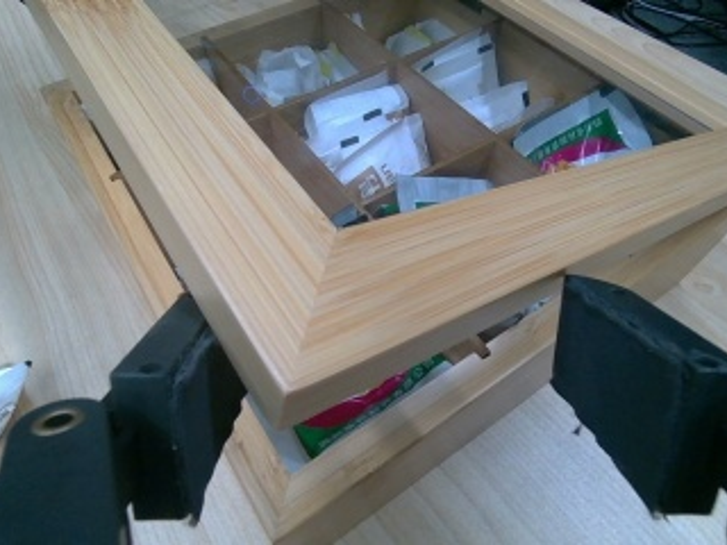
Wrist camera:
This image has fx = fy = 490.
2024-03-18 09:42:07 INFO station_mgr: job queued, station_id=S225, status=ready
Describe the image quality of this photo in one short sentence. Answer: The photo is slightly soft and grainy, with fairly even indoor lighting.
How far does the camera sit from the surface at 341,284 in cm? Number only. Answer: 8.3
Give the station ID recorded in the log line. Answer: S225
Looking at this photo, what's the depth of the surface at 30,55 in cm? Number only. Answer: 37.0
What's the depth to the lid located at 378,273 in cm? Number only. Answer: 8.6
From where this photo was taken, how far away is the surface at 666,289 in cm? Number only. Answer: 24.3
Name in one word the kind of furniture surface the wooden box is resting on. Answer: Table
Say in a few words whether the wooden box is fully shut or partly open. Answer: Partly open
